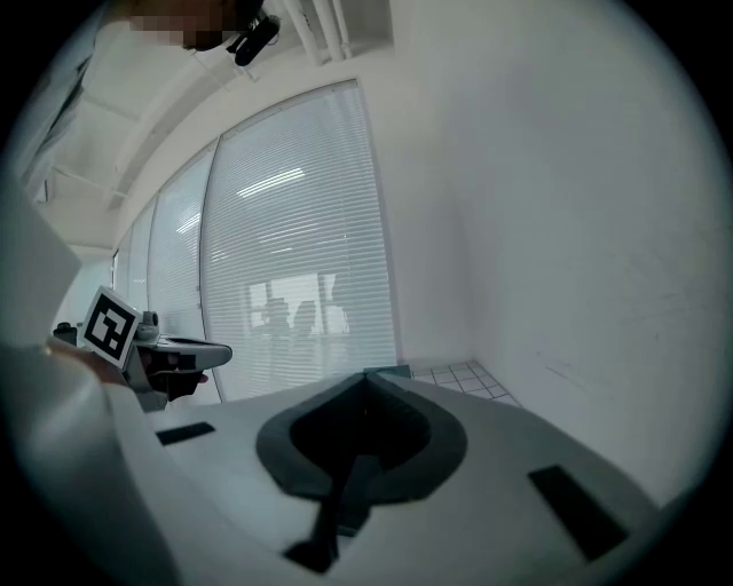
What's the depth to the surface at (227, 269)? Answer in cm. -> The depth is 74.4 centimeters.
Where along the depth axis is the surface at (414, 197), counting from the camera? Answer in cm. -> That's 58.6 centimeters.
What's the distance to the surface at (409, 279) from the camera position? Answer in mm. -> I'd estimate 593 millimeters.
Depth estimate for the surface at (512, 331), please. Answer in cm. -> Maybe 33.9 centimeters.
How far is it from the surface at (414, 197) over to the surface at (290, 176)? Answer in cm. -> Roughly 57.1 centimeters in a straight line.
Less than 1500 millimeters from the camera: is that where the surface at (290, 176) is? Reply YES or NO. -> YES.
